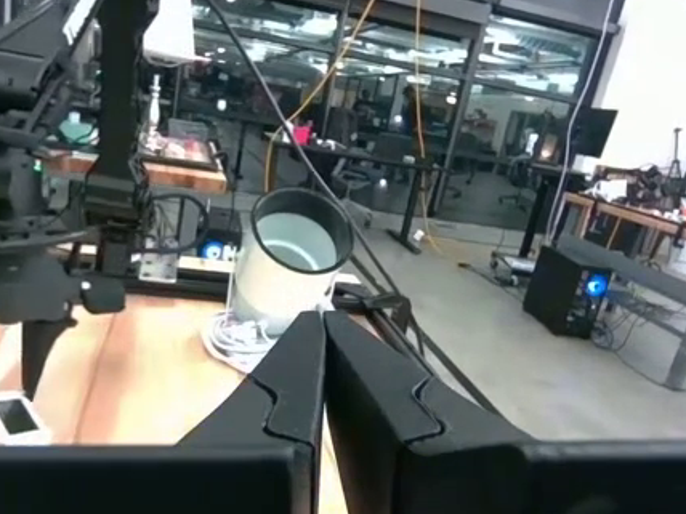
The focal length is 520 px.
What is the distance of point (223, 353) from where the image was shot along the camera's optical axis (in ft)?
1.862

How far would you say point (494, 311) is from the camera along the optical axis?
3760 millimetres

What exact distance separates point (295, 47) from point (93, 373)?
15.311 ft

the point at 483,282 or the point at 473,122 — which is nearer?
the point at 483,282

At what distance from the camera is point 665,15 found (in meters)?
4.260

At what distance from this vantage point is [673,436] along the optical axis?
256.4cm

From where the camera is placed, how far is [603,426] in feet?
8.173

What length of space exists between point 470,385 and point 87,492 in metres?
2.728

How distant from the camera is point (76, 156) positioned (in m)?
1.491

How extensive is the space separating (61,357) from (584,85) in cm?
530.8

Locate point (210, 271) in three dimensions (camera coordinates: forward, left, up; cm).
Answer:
(77.5, 20.2, -2.2)

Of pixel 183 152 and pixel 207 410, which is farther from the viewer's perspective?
pixel 183 152

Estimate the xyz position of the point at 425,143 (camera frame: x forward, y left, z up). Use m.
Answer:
(5.142, -0.779, 1.102)

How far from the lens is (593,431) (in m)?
2.439

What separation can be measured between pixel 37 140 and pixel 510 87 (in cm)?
527.3

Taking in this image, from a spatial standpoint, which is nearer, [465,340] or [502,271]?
[465,340]

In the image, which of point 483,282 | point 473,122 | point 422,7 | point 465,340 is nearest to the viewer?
point 465,340

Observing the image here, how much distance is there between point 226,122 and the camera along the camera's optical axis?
185.59 inches

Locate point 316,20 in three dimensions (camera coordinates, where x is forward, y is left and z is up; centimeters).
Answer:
(465.2, 24.8, 213.6)

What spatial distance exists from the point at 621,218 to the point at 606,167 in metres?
0.360

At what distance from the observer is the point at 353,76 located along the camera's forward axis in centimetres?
485.1

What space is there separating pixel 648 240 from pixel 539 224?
4.252 feet

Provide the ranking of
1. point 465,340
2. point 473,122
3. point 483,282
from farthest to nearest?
point 473,122 > point 483,282 > point 465,340
